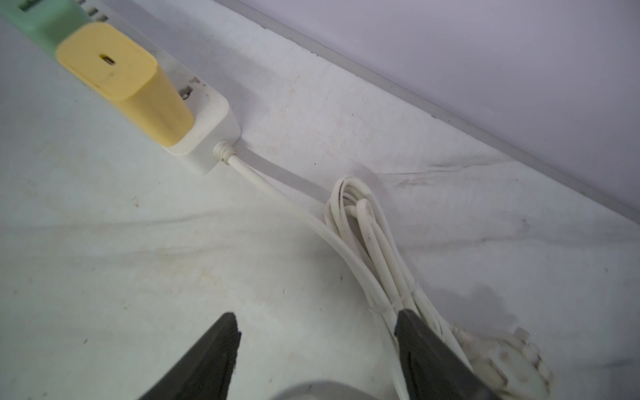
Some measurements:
Q: Which object has the greater depth, pixel (451, 251) or pixel (115, 292)?
(A) pixel (451, 251)
(B) pixel (115, 292)
A: (A)
Q: I need to know which of pixel (155, 361) and pixel (212, 44) is farther from the camera.
(A) pixel (212, 44)
(B) pixel (155, 361)
A: (A)
Q: Could you figure out which of pixel (325, 180) and pixel (367, 259) is farther away?
(A) pixel (367, 259)
(B) pixel (325, 180)
A: (B)
Q: Range to pixel (327, 198)?
(A) 17.0 centimetres
(B) 11.8 centimetres
A: (A)
Q: Say how far pixel (367, 259) is from pixel (155, 361).
(A) 27.0 centimetres
(B) 13.9 centimetres
A: (B)
